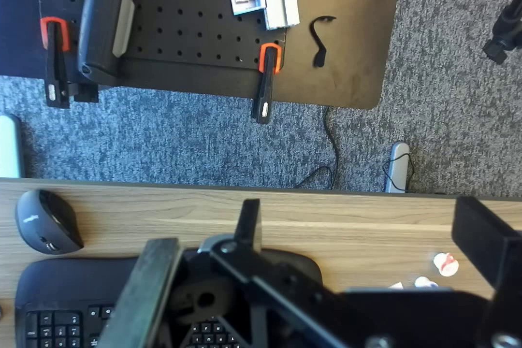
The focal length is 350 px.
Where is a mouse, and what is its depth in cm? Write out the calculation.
Position in the image: (47, 225)
Edges: (38, 189), (55, 254)
Apparent size = sqrt((55 - 38)^2 + (254 - 189)^2) = 67 px
Physical size: about 9.6 cm
Depth = focal length * physical size / apparent size = 350 * 9.6 / 67 = 50.1 cm
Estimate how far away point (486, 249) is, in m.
0.134
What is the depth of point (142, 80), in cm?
47.6
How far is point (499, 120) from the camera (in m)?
1.382
